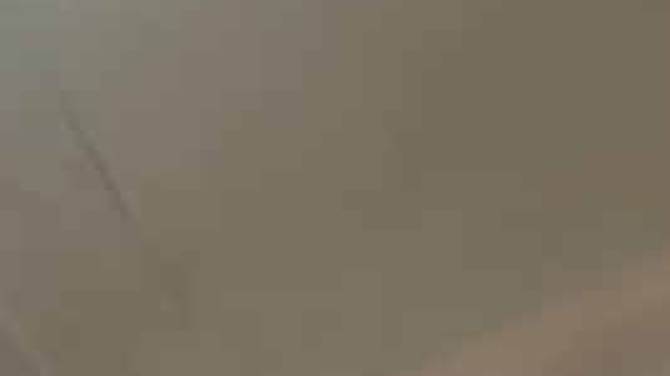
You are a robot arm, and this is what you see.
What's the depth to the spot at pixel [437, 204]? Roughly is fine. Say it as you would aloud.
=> seven hundred twelve millimetres
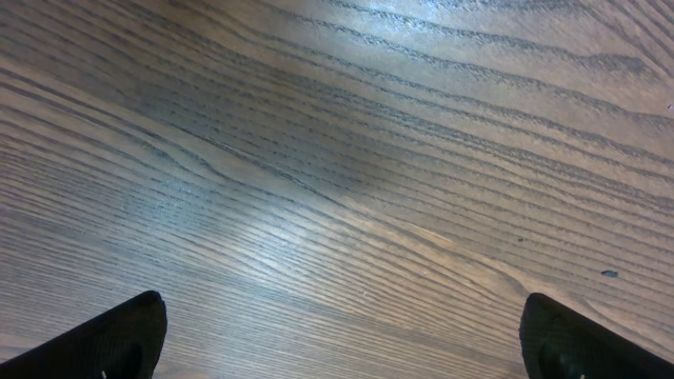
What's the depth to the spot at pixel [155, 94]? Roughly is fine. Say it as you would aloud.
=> one hundred forty-one millimetres
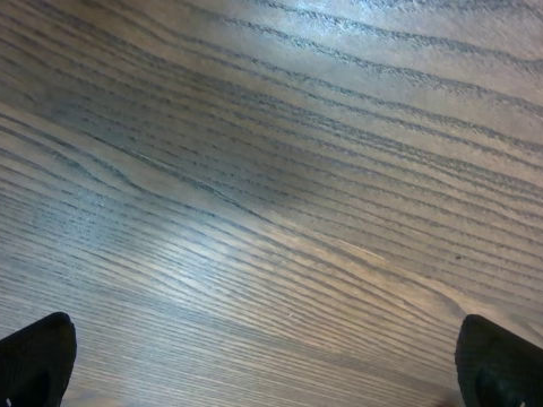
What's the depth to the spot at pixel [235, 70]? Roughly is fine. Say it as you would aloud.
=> one hundred forty-two millimetres
